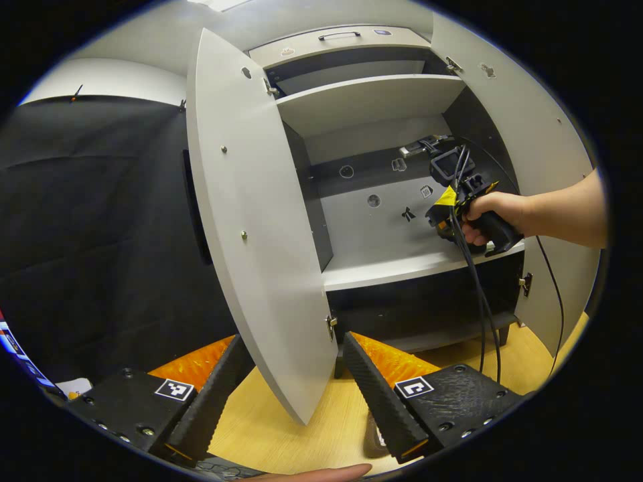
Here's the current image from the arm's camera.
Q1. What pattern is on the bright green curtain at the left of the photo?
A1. The dark sheet hanging at the left is black, not bright green, and it looks plain.

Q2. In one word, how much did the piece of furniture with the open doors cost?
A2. Unknown

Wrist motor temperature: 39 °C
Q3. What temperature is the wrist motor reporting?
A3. The wrist motor is reporting 39 °C.

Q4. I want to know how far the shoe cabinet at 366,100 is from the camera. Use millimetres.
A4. 407 mm

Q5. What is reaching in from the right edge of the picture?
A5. A person's arm

